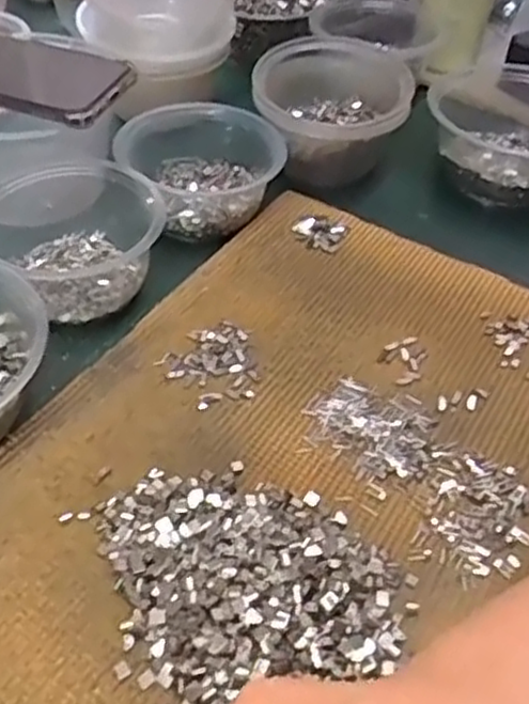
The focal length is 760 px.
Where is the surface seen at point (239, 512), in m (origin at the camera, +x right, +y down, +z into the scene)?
(-0.011, 0.074, 0.357)

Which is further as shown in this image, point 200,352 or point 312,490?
point 200,352

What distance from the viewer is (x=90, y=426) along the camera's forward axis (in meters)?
0.410

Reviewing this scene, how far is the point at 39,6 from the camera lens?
76.8 cm

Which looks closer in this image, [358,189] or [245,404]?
[245,404]

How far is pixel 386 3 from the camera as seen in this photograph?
668mm

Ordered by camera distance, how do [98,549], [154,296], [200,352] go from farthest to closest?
[154,296], [200,352], [98,549]

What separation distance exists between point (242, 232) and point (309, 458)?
18.7 centimetres

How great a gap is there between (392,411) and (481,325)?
0.306 feet

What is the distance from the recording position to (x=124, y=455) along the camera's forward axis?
1.305 feet

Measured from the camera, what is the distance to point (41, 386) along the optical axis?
43.6 centimetres

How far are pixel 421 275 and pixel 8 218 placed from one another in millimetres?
283

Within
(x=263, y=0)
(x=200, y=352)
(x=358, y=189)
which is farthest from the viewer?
(x=263, y=0)

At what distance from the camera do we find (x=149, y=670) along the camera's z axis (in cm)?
31.9

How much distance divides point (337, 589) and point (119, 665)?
9.6 cm

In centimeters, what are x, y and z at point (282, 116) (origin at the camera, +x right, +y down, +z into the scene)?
(1.3, -16.6, 52.8)

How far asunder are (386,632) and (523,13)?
2.045 ft

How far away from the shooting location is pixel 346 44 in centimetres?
57.2

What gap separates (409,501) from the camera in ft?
1.250

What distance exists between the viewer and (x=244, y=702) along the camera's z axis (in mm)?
252

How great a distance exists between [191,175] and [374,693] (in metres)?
0.404

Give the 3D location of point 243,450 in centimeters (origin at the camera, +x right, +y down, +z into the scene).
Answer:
(-1.1, 5.1, 39.9)

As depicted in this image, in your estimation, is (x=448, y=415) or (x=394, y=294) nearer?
(x=448, y=415)
